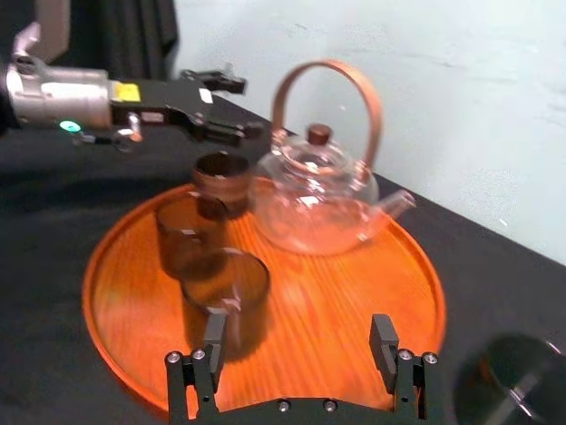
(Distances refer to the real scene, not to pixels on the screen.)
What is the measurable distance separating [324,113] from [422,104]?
19.0 centimetres

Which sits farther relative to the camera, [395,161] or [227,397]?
[395,161]

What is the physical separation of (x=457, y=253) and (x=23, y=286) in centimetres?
45.1

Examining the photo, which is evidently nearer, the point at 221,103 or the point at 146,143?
the point at 146,143

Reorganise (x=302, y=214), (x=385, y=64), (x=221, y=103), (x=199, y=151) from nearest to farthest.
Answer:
(x=302, y=214) → (x=385, y=64) → (x=199, y=151) → (x=221, y=103)

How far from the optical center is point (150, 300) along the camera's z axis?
314 millimetres

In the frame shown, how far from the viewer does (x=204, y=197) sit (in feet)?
1.20

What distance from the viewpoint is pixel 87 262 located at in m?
0.35

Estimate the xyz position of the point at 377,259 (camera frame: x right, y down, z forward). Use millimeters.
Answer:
(104, 51, 389)

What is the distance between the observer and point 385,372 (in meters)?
0.15

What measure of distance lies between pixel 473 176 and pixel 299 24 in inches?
15.27

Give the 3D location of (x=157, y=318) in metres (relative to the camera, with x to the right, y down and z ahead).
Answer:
(-0.105, 0.089, 0.298)

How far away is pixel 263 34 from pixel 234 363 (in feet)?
2.07

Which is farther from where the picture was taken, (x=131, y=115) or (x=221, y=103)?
(x=221, y=103)

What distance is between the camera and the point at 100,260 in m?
0.34

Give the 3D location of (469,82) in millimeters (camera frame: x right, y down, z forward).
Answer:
(235, -164, 447)

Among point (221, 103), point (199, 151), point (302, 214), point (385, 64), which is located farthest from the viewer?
point (221, 103)

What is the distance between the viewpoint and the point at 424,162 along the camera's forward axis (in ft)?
1.73

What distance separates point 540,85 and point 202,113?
0.37m

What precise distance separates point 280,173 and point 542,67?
0.31 m

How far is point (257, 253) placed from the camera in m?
0.38

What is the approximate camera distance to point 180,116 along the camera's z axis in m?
0.37

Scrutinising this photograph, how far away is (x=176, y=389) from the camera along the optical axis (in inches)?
5.51
